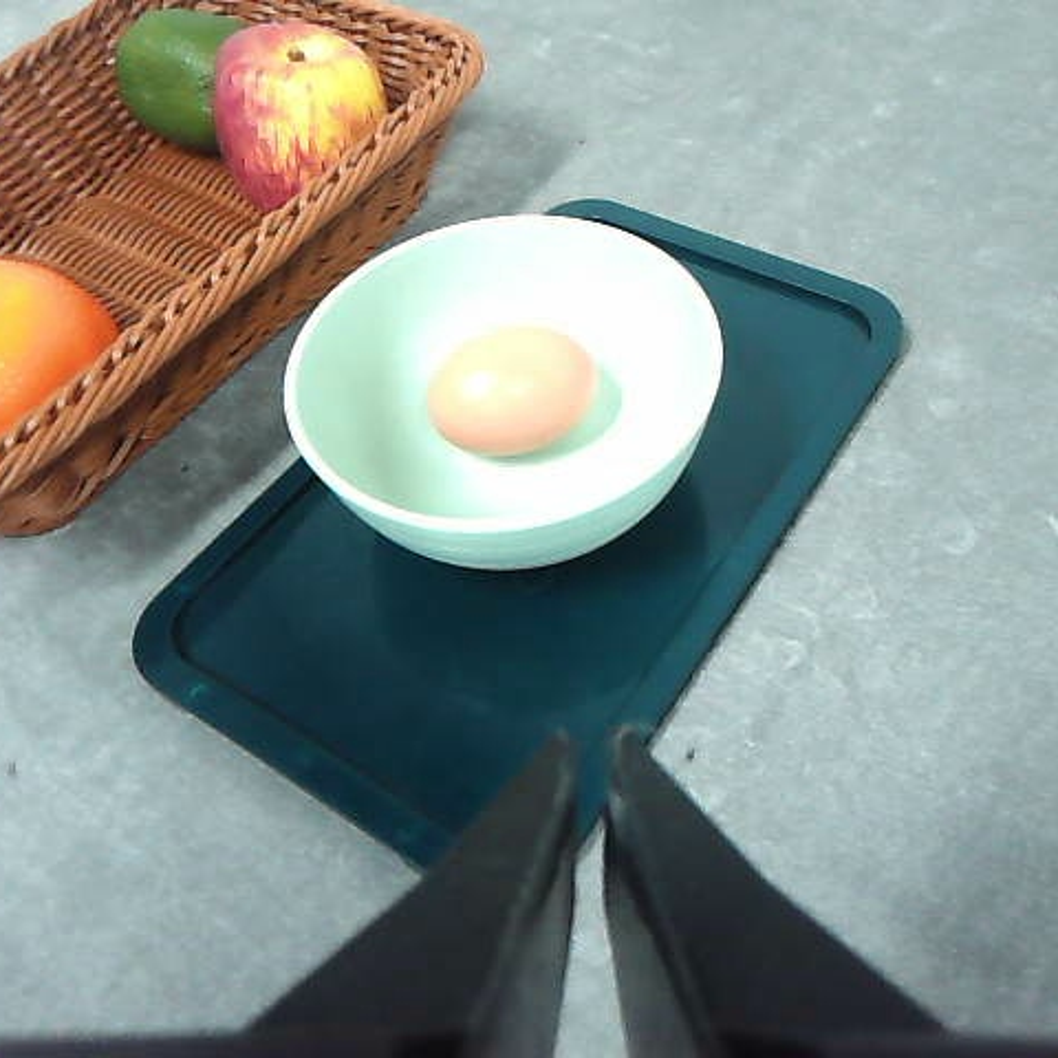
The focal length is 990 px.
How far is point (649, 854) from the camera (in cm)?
9.1
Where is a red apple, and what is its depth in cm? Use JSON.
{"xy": [296, 98], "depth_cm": 37.6}
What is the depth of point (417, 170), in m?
0.42
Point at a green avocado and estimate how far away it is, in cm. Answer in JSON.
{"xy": [164, 65], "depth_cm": 42.4}
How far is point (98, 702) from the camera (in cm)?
31.5
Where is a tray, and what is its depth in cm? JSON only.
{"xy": [389, 677], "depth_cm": 30.9}
